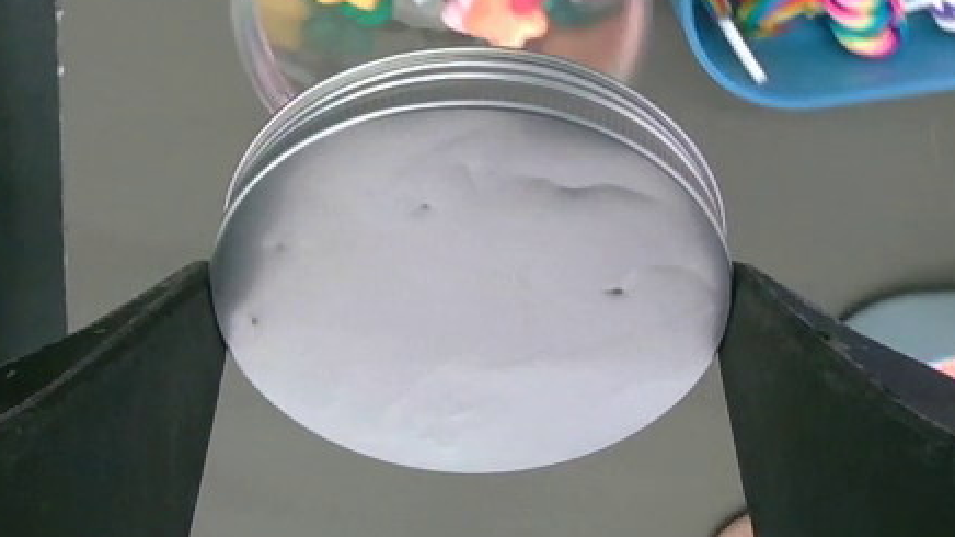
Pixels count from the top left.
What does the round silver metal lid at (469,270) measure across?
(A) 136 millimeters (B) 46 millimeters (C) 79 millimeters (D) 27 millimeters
(C)
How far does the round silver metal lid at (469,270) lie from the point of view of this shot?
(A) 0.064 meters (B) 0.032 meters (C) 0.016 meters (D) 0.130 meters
(D)
